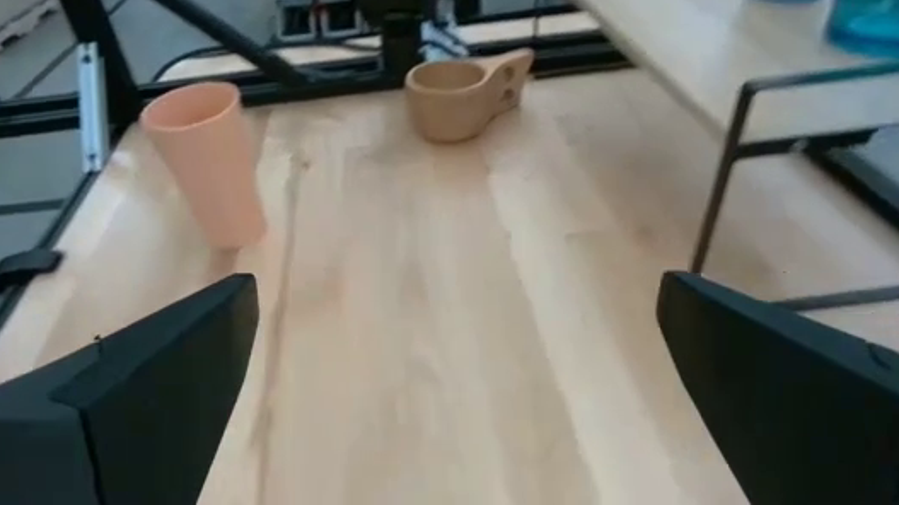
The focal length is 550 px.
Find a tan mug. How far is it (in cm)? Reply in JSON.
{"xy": [463, 92], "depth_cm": 55.6}
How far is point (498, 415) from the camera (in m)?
0.344
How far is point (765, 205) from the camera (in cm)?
47.3
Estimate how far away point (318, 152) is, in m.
0.607
